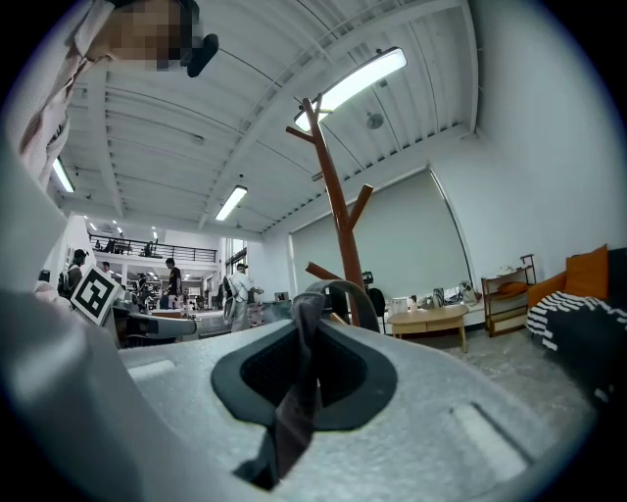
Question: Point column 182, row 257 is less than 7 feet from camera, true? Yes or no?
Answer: no

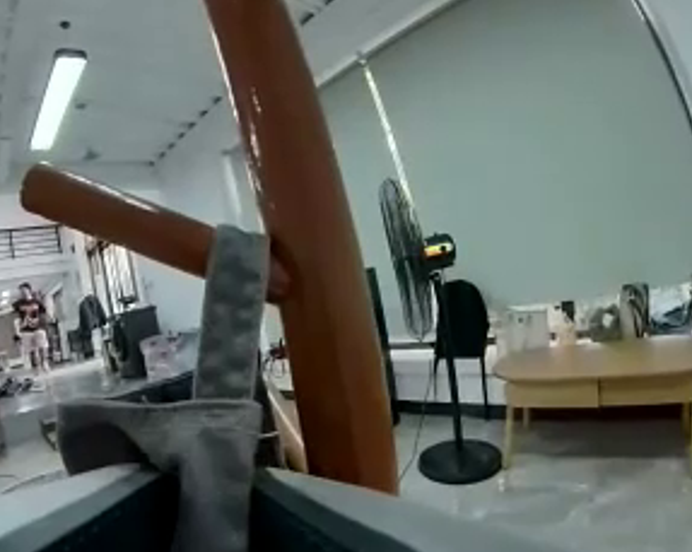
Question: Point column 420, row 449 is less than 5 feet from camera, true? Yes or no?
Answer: no

